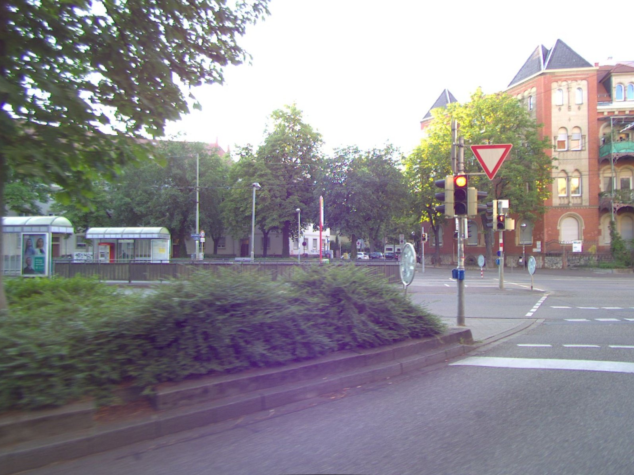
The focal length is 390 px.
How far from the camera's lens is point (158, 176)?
41626mm

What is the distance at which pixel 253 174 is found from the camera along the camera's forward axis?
117ft

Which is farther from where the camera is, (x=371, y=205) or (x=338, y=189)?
(x=371, y=205)

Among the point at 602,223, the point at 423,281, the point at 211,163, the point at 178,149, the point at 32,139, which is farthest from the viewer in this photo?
the point at 211,163

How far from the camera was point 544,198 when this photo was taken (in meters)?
34.0

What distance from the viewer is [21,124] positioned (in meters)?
5.64

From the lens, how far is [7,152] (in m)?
4.25

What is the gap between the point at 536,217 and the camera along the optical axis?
3451 cm

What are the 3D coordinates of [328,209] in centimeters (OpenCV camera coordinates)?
(98, -216, 3164)

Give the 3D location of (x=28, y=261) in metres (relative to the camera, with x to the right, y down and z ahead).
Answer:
(-12.62, 1.02, 17.42)

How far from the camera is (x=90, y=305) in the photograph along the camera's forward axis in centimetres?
520

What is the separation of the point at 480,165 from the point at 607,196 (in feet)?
110

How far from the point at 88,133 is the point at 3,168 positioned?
3.50 feet

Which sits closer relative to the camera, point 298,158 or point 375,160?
point 375,160

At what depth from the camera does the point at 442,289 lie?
1423 cm

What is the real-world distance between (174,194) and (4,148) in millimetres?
34999

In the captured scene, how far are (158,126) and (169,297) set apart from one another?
226 cm

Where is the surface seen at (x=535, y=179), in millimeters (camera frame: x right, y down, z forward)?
(18240, -4692, 32151)

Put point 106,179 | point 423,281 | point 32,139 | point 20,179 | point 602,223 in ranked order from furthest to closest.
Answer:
point 602,223 > point 423,281 > point 106,179 > point 32,139 > point 20,179

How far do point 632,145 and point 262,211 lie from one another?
3159 centimetres

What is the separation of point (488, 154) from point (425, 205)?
33810mm

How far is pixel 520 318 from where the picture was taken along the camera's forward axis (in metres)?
8.58

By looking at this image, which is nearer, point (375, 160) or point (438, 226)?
point (375, 160)
